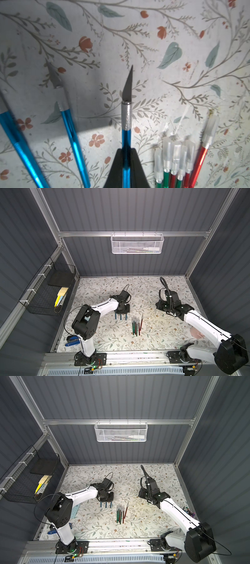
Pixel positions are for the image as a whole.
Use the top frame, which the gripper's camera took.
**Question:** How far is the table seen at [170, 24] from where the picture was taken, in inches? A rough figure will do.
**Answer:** 4 in

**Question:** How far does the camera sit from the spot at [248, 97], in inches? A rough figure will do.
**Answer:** 7 in

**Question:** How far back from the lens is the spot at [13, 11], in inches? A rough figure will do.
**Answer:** 3 in

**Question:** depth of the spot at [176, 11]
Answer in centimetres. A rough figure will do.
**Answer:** 11 cm

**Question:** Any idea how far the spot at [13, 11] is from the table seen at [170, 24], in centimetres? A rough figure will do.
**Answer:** 13 cm

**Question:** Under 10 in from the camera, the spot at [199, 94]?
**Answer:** Yes

